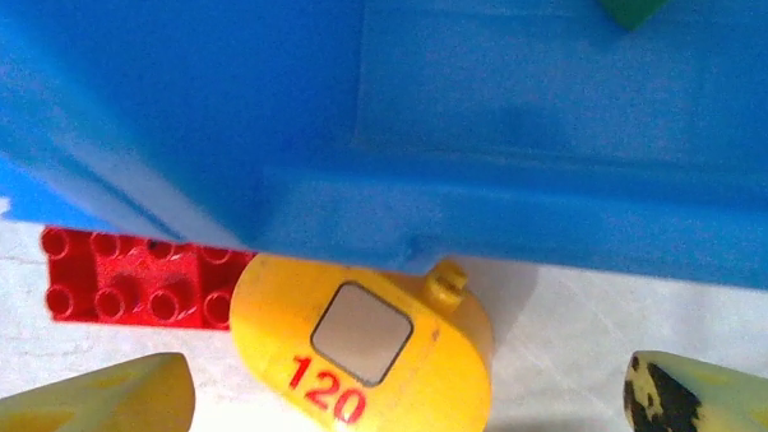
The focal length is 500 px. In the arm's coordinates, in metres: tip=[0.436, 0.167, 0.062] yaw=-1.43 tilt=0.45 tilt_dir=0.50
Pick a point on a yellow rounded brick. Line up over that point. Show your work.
Yellow rounded brick: pixel (369, 374)
Spot straight below the gripper: (418, 351)
Offset right in the picture ≈ -0.011 m
Offset up in the picture ≈ -0.006 m
Picture right, in the arm's axes = (cos(yaw), sin(yaw)) = (cos(-1.43), sin(-1.43)) = (0.140, -0.990)
Picture up, in the arm's axes = (-sin(yaw), cos(yaw)) = (0.990, 0.140)
Move = offset right × picture right + offset up × picture up = -0.011 × (0.140, -0.990) + (-0.006) × (0.990, 0.140) = (-0.007, 0.010) m
New position = tip + move = (0.436, 0.167) + (-0.007, 0.010) = (0.429, 0.177) m
Length of the move = √((-0.007)² + 0.010²) = 0.012 m
Lined up before the move (within 0.02 m)? 0.012 < 0.02, so yes
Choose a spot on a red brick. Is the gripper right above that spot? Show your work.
Red brick: pixel (125, 277)
Spot straight below the gripper: (418, 351)
Offset right in the picture ≈ -0.081 m
Offset up in the picture ≈ 0.012 m
Picture right, in the arm's axes = (cos(yaw), sin(yaw)) = (cos(-1.43), sin(-1.43)) = (0.140, -0.990)
Picture up, in the arm's axes = (-sin(yaw), cos(yaw)) = (0.990, 0.140)
Move = offset right × picture right + offset up × picture up = -0.081 × (0.140, -0.990) + 0.012 × (0.990, 0.140) = (0.001, 0.082) m
New position = tip + move = (0.436, 0.167) + (0.001, 0.082) = (0.437, 0.249) m
Length of the move = √(0.001² + 0.082²) = 0.082 m
Lined up (within 0.02 m)? 0.082 ≥ 0.02, so no
